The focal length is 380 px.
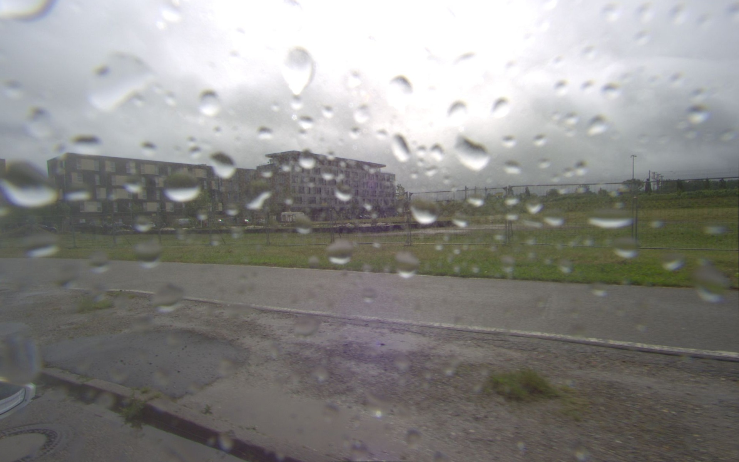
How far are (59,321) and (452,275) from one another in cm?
677

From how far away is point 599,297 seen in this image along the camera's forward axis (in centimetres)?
557

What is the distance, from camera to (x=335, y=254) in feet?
38.8

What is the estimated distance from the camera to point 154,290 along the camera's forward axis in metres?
7.72

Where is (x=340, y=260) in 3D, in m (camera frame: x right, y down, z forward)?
(-0.78, 0.55, 9.89)

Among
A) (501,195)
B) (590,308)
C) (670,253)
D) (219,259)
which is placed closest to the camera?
(590,308)

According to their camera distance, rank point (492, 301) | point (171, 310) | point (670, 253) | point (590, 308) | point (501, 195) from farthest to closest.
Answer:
point (501, 195) > point (670, 253) > point (171, 310) > point (492, 301) > point (590, 308)

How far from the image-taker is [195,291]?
7.50 meters

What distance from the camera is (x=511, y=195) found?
1261 centimetres

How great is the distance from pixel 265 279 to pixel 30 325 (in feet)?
12.6

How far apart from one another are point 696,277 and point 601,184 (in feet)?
17.9

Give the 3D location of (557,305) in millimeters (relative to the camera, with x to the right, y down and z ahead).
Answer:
(2639, 912, 5329)

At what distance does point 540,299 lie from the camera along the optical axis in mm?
5636

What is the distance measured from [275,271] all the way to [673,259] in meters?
8.62

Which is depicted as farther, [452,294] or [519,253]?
[519,253]

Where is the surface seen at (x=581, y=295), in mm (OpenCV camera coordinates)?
(3186, 841, 5706)

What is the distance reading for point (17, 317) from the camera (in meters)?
6.08

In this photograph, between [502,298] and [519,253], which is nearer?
[502,298]

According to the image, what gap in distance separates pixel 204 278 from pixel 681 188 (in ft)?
41.4

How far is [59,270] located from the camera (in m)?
11.2

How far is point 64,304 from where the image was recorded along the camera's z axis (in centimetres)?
697

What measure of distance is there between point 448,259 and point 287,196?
41.5 meters

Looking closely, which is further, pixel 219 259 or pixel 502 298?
pixel 219 259
